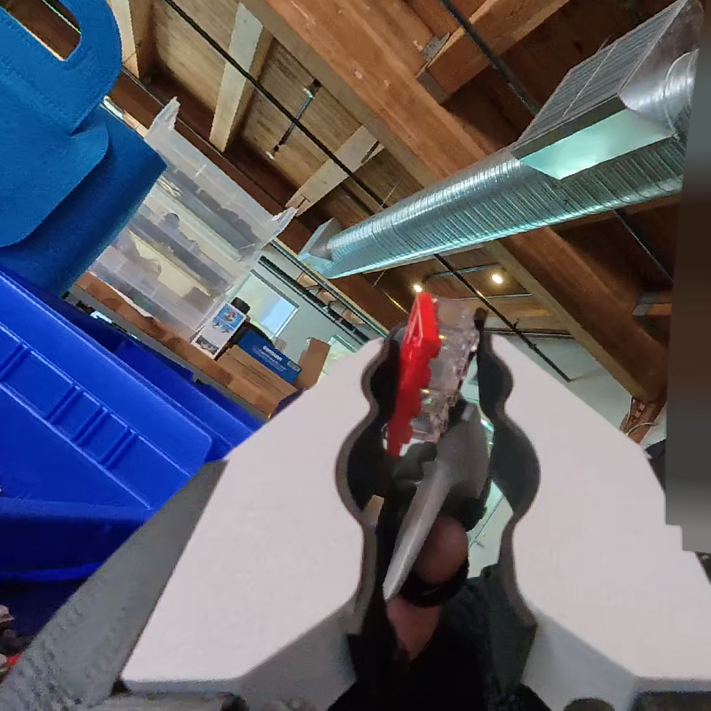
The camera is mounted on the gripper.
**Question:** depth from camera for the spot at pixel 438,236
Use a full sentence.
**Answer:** Seen from the camera, the spot at pixel 438,236 lies at a depth of 416.8 cm.

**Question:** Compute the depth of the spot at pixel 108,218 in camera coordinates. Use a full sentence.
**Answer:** The z-distance from the camera to the spot at pixel 108,218 is 58.5 cm.

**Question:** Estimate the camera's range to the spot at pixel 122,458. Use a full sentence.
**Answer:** The scene depth at the spot at pixel 122,458 is 36.7 cm.

